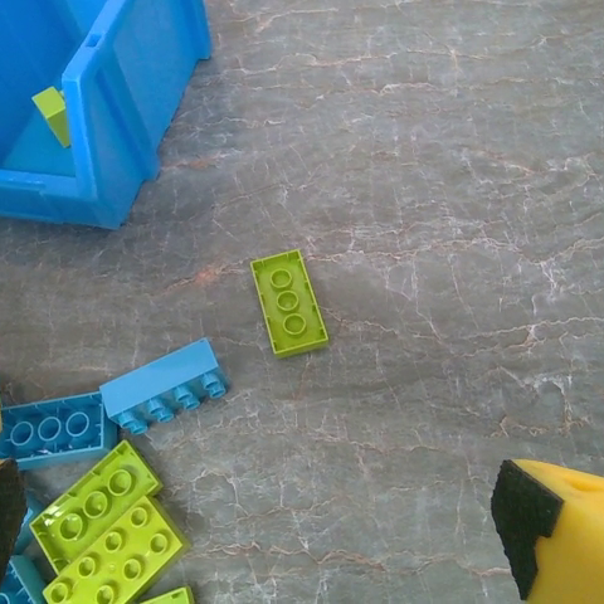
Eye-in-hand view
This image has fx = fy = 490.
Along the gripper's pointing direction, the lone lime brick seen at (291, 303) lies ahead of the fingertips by 19.6cm.
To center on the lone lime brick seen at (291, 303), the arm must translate right.
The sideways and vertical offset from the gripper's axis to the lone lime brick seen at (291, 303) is 2.1cm to the right and 6.0cm down.
